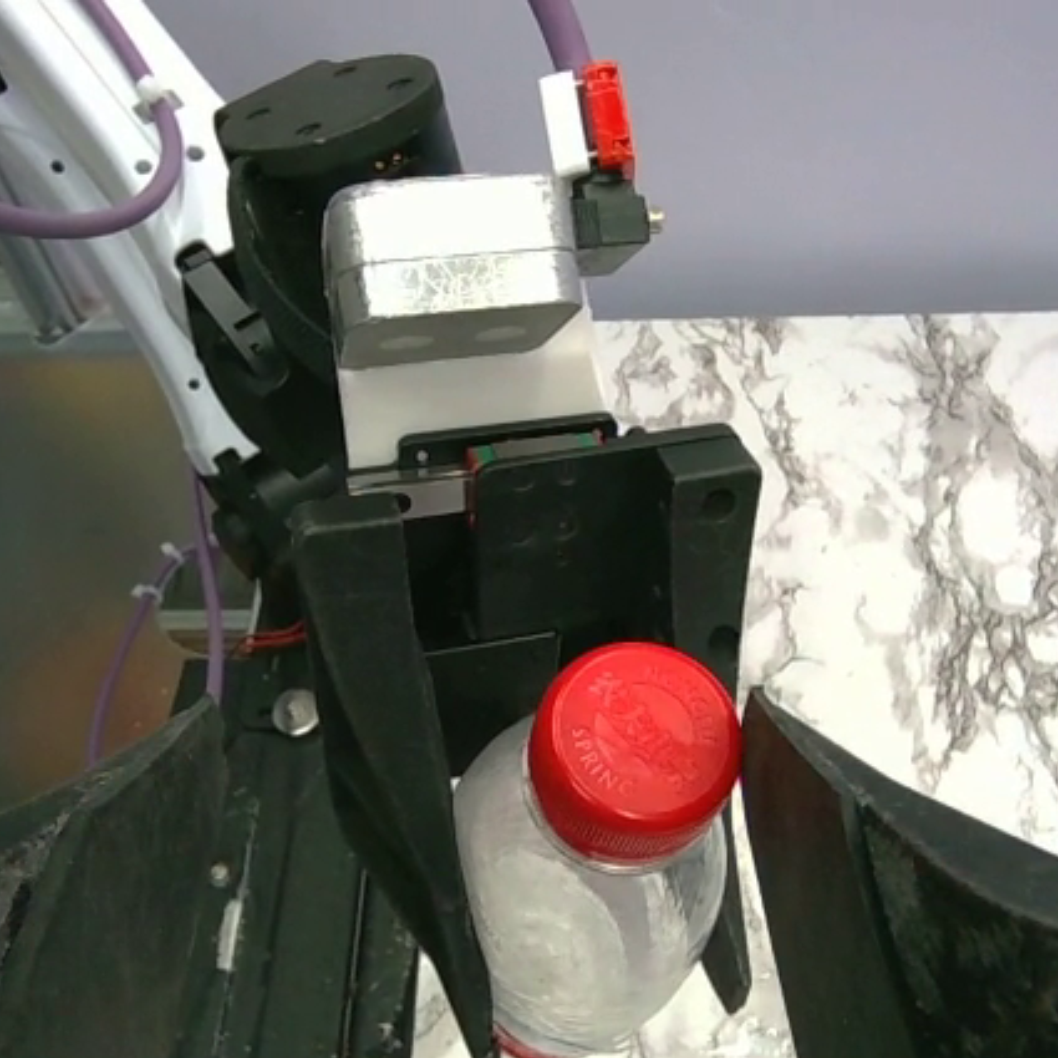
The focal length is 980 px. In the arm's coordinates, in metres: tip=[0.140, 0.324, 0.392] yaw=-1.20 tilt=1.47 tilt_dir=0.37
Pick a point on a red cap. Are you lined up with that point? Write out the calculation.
Red cap: pixel (638, 748)
Going straight down, the gripper lands at: (498, 846)
Error right in the picture ≈ 0.024 m
Error up in the picture ≈ -0.005 m (as if seen from straight overhead; perspective puts the point's pixel above the landing spot)
Picture right, in the arm's axes = (cos(yaw), sin(yaw)) = (cos(-1.20), sin(-1.20)) = (0.362, -0.932)
Picture up, in the arm's axes = (-sin(yaw), cos(yaw)) = (0.932, 0.362)
Move = error right × picture right + error up × picture up = 0.024 × (0.362, -0.932) + (-0.005) × (0.932, 0.362) = (0.004, -0.024) m
New position = tip + move = (0.140, 0.324) + (0.004, -0.024) = (0.144, 0.300) m
Length of the move = √(0.004² + (-0.024)²) = 0.024 m
Lined up (within 0.02 m)? 0.024 ≥ 0.02, so no
